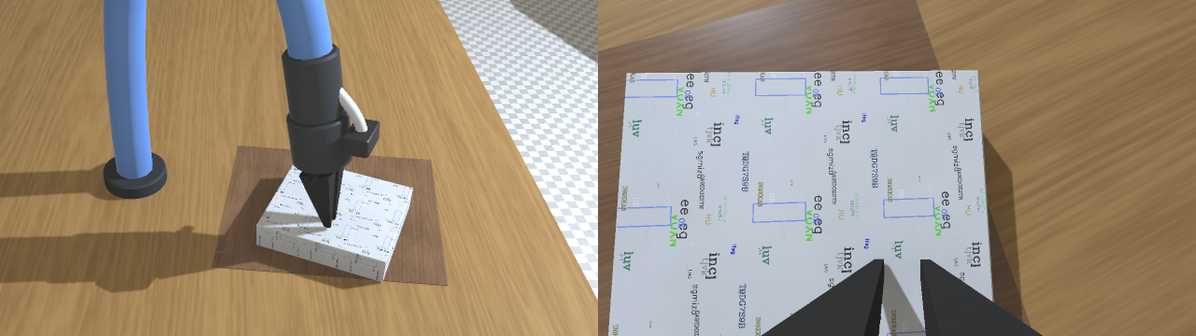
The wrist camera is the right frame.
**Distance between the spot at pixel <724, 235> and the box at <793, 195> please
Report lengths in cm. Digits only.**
3.2

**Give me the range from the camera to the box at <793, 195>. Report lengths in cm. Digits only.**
12.5

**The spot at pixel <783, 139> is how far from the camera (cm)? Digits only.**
12.8

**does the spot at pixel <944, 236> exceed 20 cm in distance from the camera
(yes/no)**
no

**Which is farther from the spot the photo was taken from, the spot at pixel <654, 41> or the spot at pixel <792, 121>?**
spot at pixel <654, 41>

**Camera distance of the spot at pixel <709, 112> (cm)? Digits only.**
12.7

